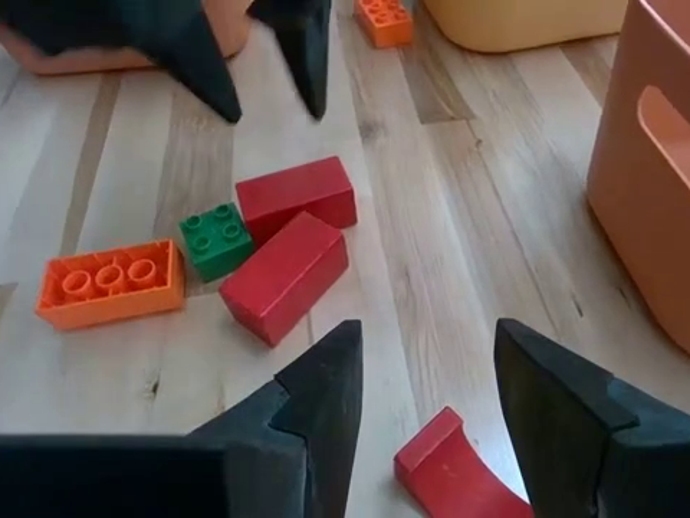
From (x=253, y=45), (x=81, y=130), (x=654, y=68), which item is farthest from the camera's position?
(x=253, y=45)

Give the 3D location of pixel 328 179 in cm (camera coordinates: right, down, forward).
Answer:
(-0.8, -4.4, 26.0)

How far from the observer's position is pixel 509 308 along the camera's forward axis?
0.771 feet

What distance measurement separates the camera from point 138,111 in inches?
14.05

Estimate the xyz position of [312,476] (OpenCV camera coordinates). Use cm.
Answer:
(-0.4, 2.9, 6.3)

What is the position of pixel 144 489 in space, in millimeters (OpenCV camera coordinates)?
(-15, 18, 36)

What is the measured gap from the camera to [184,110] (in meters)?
0.354

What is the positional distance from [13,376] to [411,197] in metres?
0.230

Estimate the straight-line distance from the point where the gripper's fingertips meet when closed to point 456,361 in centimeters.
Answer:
12.2

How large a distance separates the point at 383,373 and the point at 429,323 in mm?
36

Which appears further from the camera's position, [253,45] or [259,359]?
[253,45]

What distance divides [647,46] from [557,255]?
0.367ft

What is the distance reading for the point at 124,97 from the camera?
36.9cm

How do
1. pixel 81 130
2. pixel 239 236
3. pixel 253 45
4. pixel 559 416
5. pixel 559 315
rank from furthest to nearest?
pixel 253 45 → pixel 81 130 → pixel 239 236 → pixel 559 315 → pixel 559 416

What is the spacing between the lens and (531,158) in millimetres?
297

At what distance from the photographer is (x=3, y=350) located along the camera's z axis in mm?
246

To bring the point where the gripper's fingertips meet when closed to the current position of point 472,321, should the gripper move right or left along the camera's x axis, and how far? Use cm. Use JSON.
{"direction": "right", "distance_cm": 4.7}

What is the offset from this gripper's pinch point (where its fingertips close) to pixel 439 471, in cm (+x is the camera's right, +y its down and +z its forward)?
(1.8, 6.4, 7.1)

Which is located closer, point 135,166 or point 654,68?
point 654,68

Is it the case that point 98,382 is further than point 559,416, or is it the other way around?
point 98,382

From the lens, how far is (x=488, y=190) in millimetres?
284

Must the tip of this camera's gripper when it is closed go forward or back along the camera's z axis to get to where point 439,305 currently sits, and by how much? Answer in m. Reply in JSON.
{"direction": "forward", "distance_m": 0.132}

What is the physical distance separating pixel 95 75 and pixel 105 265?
0.727 feet

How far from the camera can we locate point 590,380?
0.070m

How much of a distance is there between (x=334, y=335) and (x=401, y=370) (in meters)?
0.135

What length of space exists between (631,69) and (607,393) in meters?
0.182

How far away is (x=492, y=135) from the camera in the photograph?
0.312 m
